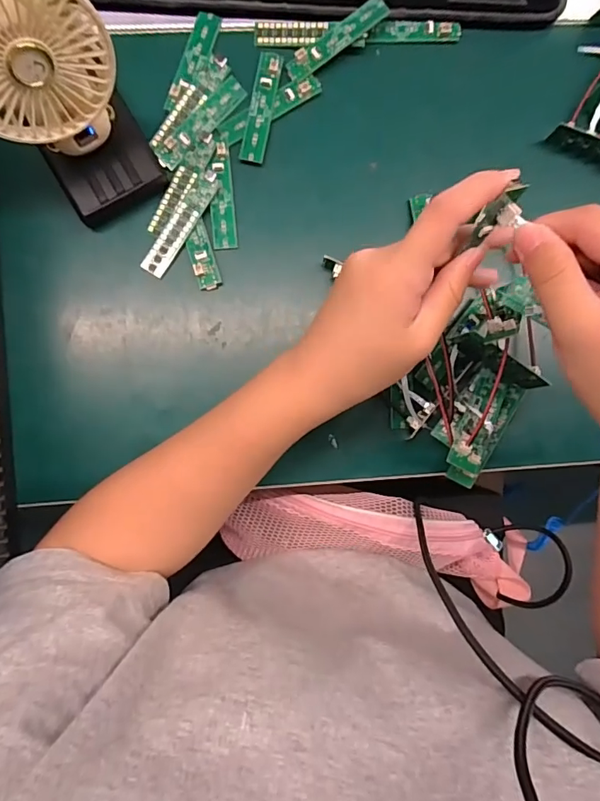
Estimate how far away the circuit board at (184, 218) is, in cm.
34.3
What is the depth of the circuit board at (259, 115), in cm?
34.8
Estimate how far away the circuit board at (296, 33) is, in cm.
35.3
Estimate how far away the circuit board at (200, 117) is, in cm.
34.7
